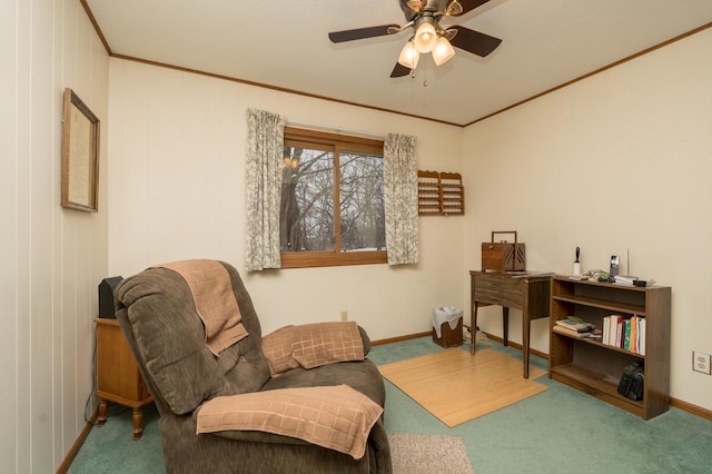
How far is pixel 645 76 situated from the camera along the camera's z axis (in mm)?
2344

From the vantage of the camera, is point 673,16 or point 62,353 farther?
point 673,16

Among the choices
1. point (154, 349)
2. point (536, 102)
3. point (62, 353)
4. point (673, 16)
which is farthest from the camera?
point (536, 102)

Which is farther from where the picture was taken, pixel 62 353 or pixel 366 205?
pixel 366 205

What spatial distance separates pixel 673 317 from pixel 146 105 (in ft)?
13.4

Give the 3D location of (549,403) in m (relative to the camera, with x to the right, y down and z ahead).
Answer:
(1.33, 1.15, 2.22)

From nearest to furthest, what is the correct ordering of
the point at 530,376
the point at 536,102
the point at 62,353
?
the point at 62,353, the point at 530,376, the point at 536,102

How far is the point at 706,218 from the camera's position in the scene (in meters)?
2.06

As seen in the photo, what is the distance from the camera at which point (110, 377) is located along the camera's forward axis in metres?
1.88

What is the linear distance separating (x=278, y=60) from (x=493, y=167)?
2437mm

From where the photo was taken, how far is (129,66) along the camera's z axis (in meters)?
2.41

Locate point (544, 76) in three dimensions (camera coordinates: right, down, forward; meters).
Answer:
(1.60, -1.36, 2.73)

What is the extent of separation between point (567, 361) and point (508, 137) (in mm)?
2200

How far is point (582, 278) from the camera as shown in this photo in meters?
2.44

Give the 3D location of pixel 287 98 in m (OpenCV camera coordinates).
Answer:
(-0.63, -1.28, 2.98)

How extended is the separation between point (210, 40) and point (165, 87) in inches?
23.9

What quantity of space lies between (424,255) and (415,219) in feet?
1.53

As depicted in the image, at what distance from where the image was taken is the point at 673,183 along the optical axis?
2.21 metres

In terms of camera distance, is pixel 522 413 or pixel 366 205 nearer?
pixel 522 413

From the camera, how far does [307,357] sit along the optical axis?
6.11 ft

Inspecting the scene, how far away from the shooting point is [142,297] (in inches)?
45.8

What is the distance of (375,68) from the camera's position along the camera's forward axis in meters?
2.60

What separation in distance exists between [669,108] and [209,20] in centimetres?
313
